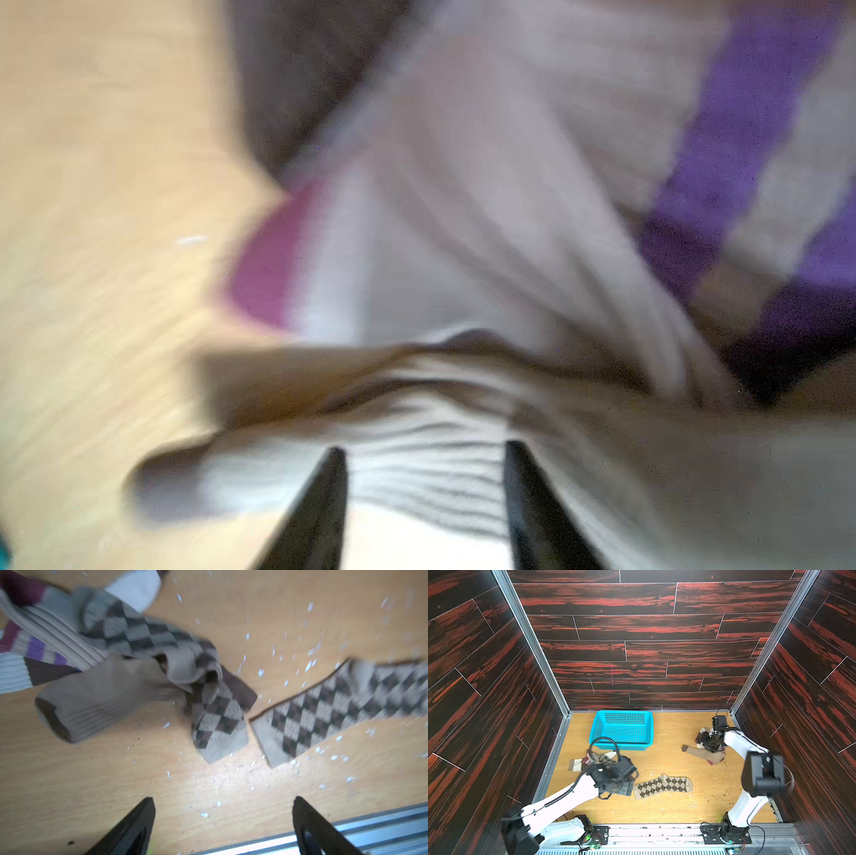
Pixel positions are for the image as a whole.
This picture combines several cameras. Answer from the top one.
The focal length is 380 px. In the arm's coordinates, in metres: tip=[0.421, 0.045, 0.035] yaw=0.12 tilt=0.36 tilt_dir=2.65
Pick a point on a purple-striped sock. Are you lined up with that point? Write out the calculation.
Purple-striped sock: pixel (750, 114)
Going straight down, the gripper lands at: (429, 429)
Offset right in the picture ≈ 0.061 m
Offset up in the picture ≈ 0.078 m
Picture right, in the arm's axes = (cos(yaw), sin(yaw)) = (cos(0.12), sin(0.12)) = (0.993, 0.120)
Picture up, in the arm's axes = (-sin(yaw), cos(yaw)) = (-0.120, 0.993)
Move = offset right · picture right + offset up · picture up = 0.061 · (0.993, 0.120) + 0.078 · (-0.120, 0.993) = (0.051, 0.085) m
Target = tip + move = (0.421, 0.045) + (0.051, 0.085) = (0.472, 0.130) m
Length of the move = √(0.051² + 0.085²) = 0.099 m
Lined up (within 0.02 m)? 0.099 ≥ 0.02, so no
